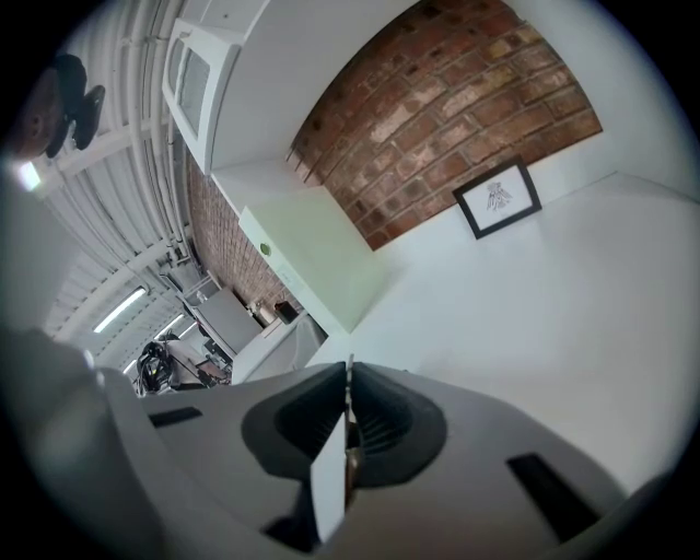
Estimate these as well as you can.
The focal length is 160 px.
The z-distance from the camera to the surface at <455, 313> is 19.2 centimetres.
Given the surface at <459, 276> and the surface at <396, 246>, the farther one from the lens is the surface at <396, 246>.
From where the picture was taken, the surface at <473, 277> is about 22.1 centimetres away.
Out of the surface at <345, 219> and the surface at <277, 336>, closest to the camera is the surface at <345, 219>.
